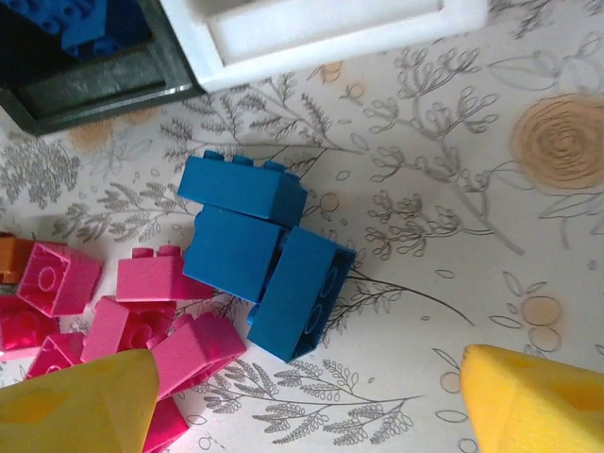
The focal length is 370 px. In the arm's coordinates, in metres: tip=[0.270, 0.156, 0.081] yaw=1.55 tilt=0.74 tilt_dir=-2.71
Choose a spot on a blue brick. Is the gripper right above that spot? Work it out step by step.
Blue brick: at (269, 193)
Spot straight below the gripper: (368, 341)
Offset right in the picture ≈ -0.029 m
Offset up in the picture ≈ 0.058 m
Picture right, in the arm's axes = (cos(yaw), sin(yaw)) = (cos(1.55), sin(1.55)) = (0.021, 1.000)
Picture up, in the arm's axes = (-sin(yaw), cos(yaw)) = (-1.000, 0.021)
Move = offset right × picture right + offset up × picture up = -0.029 × (0.021, 1.000) + 0.058 × (-1.000, 0.021) = (-0.059, -0.028) m
New position = tip + move = (0.270, 0.156) + (-0.059, -0.028) = (0.211, 0.128) m
Length of the move = √((-0.059)² + (-0.028)²) = 0.065 m
Lined up (within 0.02 m)? 0.065 ≥ 0.02, so no
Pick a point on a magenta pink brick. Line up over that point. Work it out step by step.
Magenta pink brick: at (147, 277)
Spot straight below the gripper: (368, 341)
Offset right in the picture ≈ -0.090 m
Offset up in the picture ≈ 0.028 m
Picture right, in the arm's axes = (cos(yaw), sin(yaw)) = (cos(1.55), sin(1.55)) = (0.021, 1.000)
Picture up, in the arm's axes = (-sin(yaw), cos(yaw)) = (-1.000, 0.021)
Move = offset right × picture right + offset up × picture up = -0.090 × (0.021, 1.000) + 0.028 × (-1.000, 0.021) = (-0.030, -0.089) m
New position = tip + move = (0.270, 0.156) + (-0.030, -0.089) = (0.240, 0.067) m
Length of the move = √((-0.030)² + (-0.089)²) = 0.094 m
Lined up before moving (within 0.02 m)? 0.094 ≥ 0.02, so no
